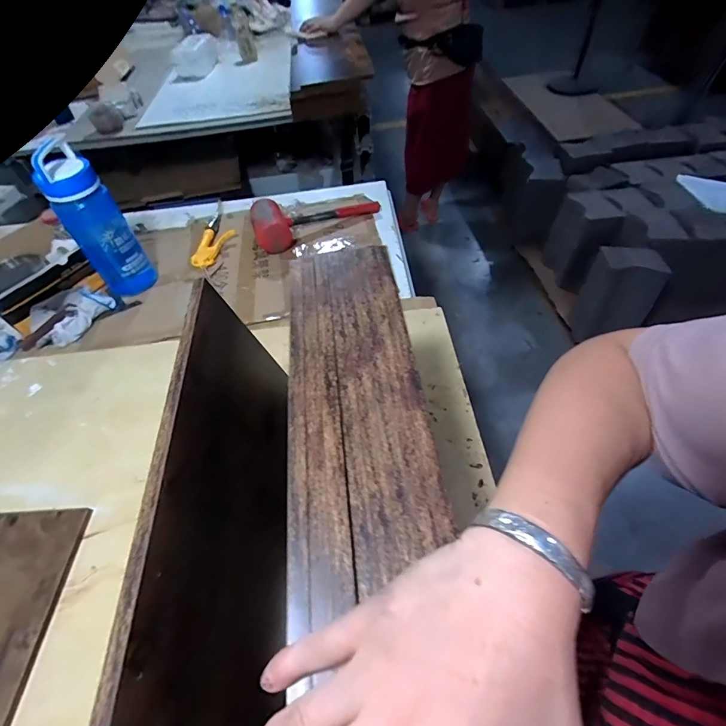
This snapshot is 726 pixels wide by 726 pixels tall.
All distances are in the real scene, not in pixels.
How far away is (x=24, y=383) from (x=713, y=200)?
2124mm

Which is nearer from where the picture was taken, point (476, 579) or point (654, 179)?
point (476, 579)

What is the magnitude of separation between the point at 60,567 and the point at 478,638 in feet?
1.906

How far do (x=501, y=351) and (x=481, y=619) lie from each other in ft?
5.563

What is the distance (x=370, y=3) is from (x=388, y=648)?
1911 millimetres

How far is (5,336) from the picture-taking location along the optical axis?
77.9cm

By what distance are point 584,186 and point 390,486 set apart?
5.894 feet

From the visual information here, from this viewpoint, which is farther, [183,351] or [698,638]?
[183,351]

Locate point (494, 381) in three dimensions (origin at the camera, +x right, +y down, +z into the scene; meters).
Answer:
(0.557, 0.077, 1.691)

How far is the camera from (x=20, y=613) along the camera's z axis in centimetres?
48.5

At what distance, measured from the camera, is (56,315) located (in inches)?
31.67

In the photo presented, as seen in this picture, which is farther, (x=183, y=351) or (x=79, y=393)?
(x=79, y=393)

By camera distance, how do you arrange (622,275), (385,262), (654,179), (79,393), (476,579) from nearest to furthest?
(476,579) < (385,262) < (79,393) < (622,275) < (654,179)

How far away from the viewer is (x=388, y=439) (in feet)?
0.901

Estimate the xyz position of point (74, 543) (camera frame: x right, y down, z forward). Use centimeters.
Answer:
(-38.8, 24.2, 53.8)

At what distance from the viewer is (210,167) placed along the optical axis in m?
1.547

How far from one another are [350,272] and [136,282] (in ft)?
2.203

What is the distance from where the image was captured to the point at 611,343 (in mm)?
308

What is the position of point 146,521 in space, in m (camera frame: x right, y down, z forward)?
(-0.140, 0.103, 0.260)

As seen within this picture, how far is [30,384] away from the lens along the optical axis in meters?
0.718

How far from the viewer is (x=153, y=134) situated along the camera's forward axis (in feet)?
4.641

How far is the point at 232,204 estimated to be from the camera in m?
1.043

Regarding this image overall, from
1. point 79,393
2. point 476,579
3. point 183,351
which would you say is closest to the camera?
point 476,579
